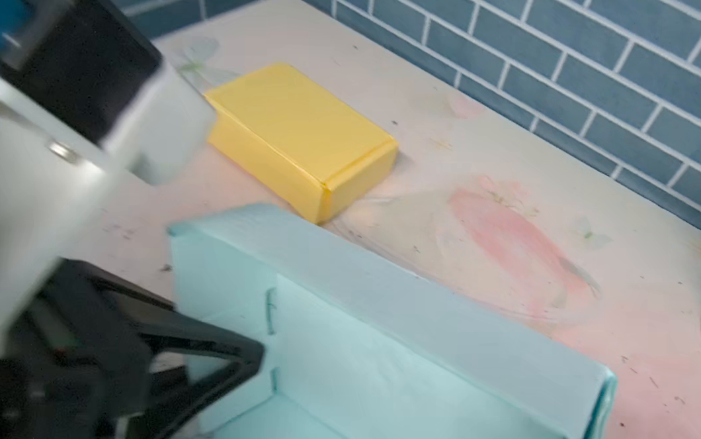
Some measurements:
(1) Could you estimate how much farther the point at x=689, y=218 is from the camera than the point at x=129, y=110?
Solution: 37.8 cm
(2) Estimate depth: the point at x=516, y=180.
Solution: 51.6 cm
(3) Guess how far the point at x=483, y=265 is from the lens.
Solution: 42.2 cm
